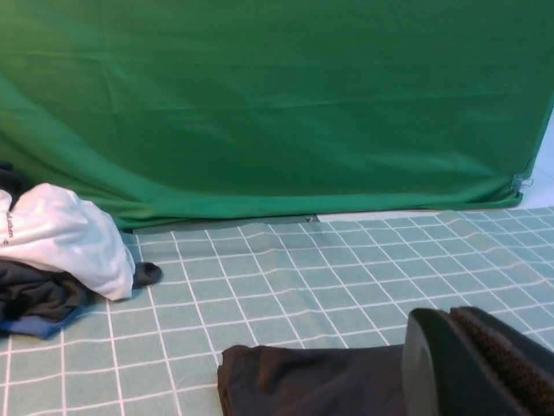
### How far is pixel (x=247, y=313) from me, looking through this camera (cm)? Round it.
59 cm

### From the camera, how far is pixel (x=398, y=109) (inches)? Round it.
31 in

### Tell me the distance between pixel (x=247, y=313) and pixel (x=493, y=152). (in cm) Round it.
54 cm

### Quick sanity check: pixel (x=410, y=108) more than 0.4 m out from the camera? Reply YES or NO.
YES

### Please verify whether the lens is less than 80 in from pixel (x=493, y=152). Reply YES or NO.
YES

